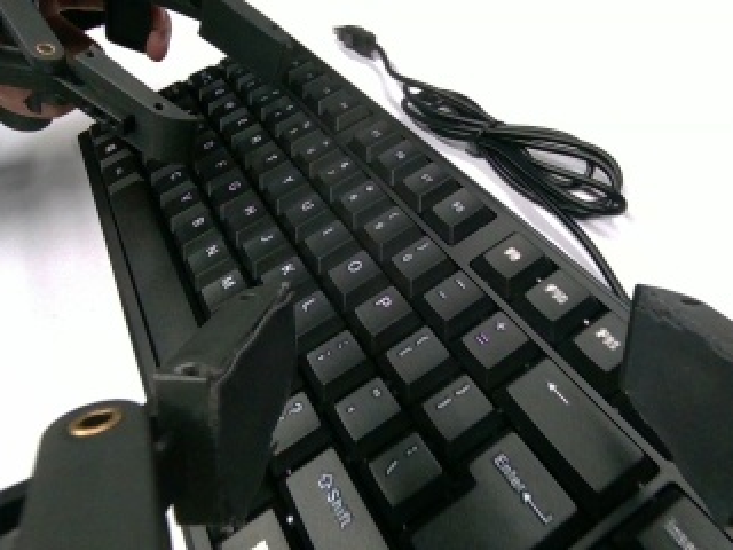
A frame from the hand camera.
- the spot at pixel (46, 156) camera depth: 11.8 inches.
- the spot at pixel (200, 360) camera depth: 2.5 inches.
- the spot at pixel (450, 289) camera depth: 5.7 inches.
- the spot at pixel (541, 470) camera depth: 4.3 inches.
